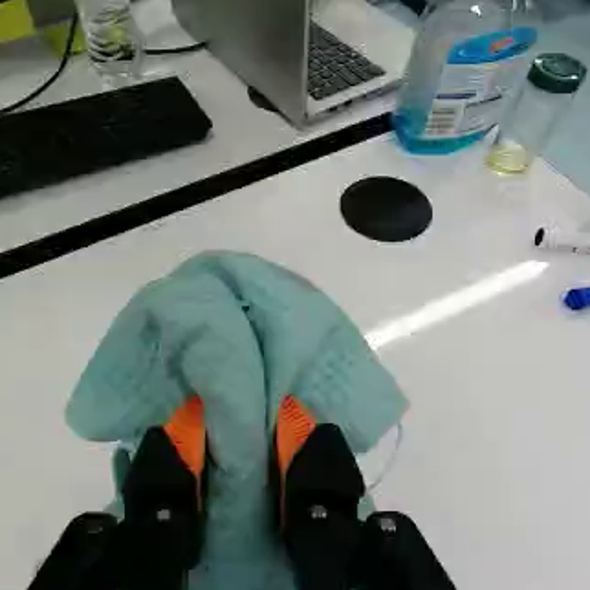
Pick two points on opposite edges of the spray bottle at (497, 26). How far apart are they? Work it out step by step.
Actual size ≈ 10.2 cm
Edges: (429, 5), (535, 39)
Size in pixels = √((535 − 429)² + (39 − 5)²) = 111 px
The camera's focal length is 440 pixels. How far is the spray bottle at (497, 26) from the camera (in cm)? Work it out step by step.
Depth = focal length × actual size ÷ size in pixels = 440 × 10.2 ÷ 111 = 40.4 cm
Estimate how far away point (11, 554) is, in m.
0.292
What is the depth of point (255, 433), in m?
0.133
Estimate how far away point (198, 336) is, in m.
0.141
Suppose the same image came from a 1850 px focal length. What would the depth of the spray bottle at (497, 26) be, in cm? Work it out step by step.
Depth = focal length × actual size ÷ size in pixels = 1850 × 10.2 ÷ 111 = 170.0 cm
